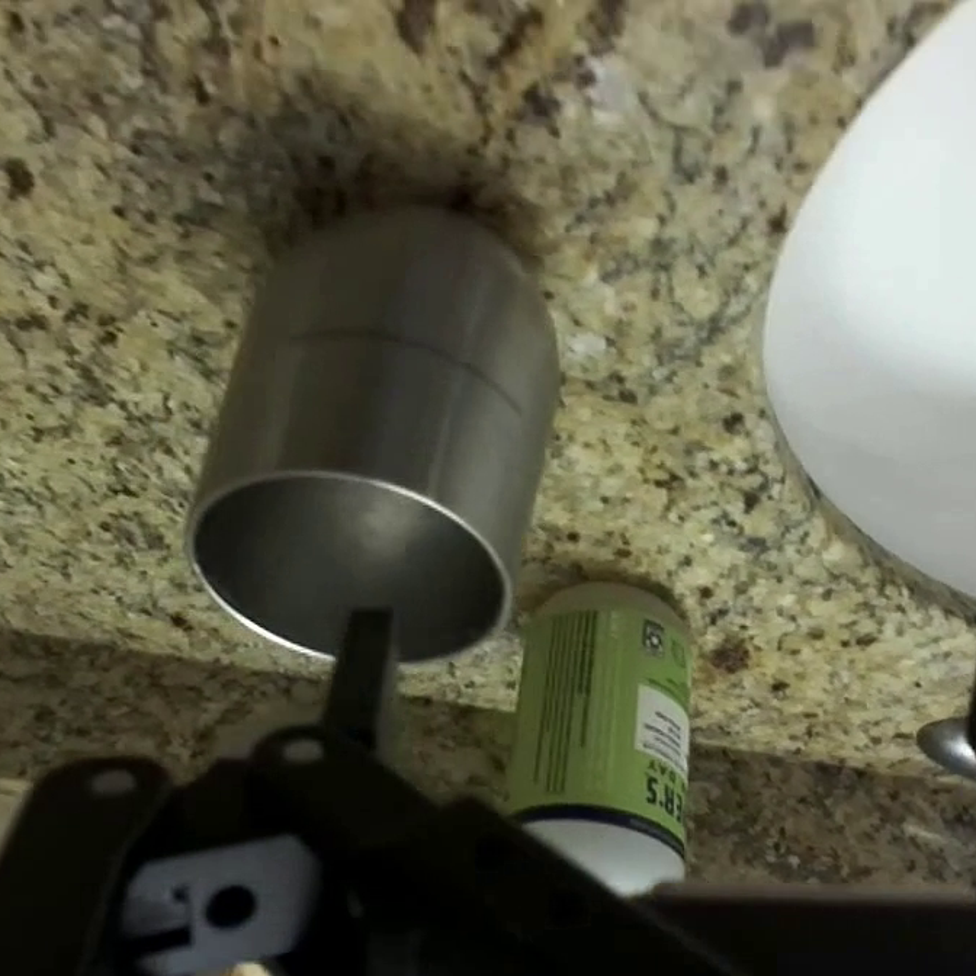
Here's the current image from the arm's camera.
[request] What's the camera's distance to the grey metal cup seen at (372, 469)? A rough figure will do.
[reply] 9 inches
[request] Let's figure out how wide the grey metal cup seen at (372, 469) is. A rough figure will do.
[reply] 3 inches
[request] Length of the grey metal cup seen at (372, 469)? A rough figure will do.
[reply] 5 inches
